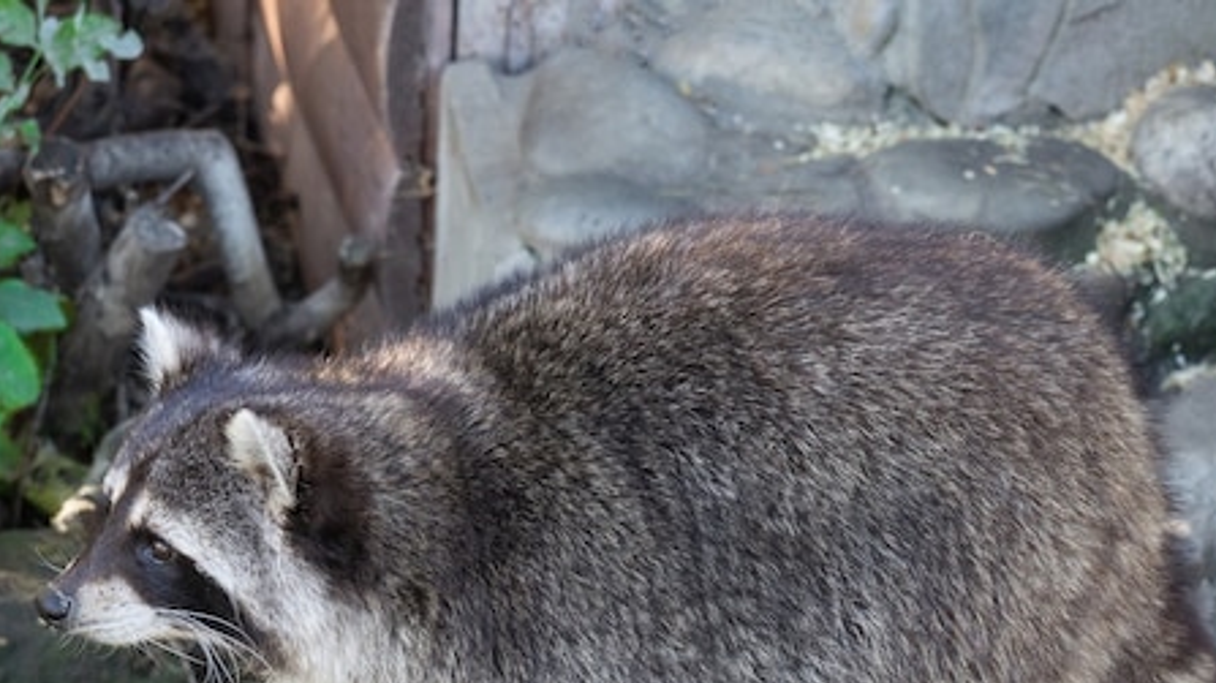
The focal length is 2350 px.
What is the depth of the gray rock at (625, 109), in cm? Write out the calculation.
Edge pixels: (519, 128), (708, 128)
True size ≈ 33.6 cm
Size in pixels = 708 - 519 = 189 px
Depth = focal length · true size / size in pixels = 2350 · 33.6 / 189 = 417.8 cm
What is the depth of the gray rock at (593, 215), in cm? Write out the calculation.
Edge pixels: (527, 247), (681, 199)
True size ≈ 27.7 cm
Size in pixels = √((681 - 527)² + (247 - 199)²) = 161 px
Depth = focal length · true size / size in pixels = 2350 · 27.7 / 161 = 404.3 cm
